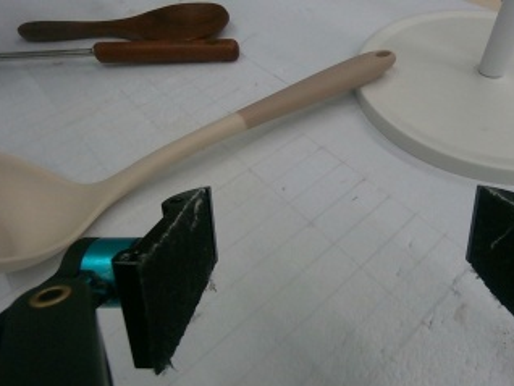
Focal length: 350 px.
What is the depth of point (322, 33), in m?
0.339
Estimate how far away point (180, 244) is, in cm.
7.9
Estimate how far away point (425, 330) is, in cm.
16.4
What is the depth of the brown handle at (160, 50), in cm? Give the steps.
Real span: about 12.5 cm
Opposite edges: (94, 50), (238, 50)
Span in pixels = 238 - 94 = 144 px
Depth = focal length * real span / span in pixels = 350 * 12.5 / 144 = 30.4 cm
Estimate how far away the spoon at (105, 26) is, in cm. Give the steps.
Real span: about 20.9 cm
Opposite edges: (20, 32), (228, 18)
Span in pixels = sqrt((228 - 20)^2 + (32 - 18)^2) = 208 px
Depth = focal length * real span / span in pixels = 350 * 20.9 / 208 = 35.2 cm
